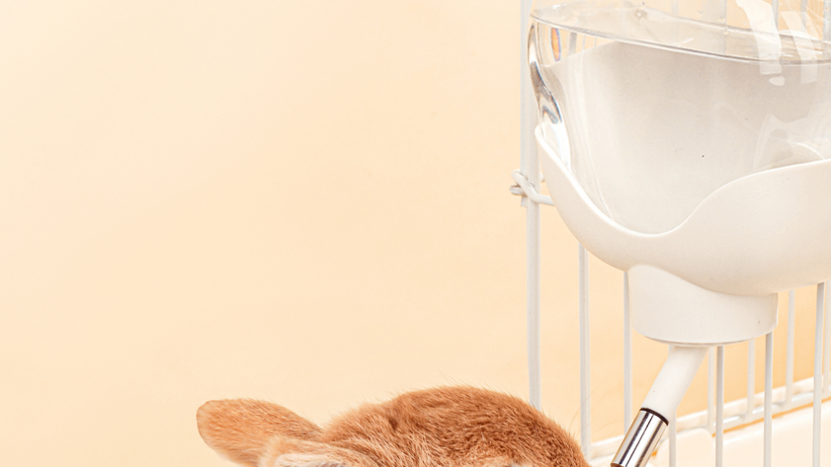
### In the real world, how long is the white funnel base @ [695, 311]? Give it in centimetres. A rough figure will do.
Probably 4 cm.

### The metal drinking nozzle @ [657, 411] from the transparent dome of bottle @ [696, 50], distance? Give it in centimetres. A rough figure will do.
It comes to 10 cm.

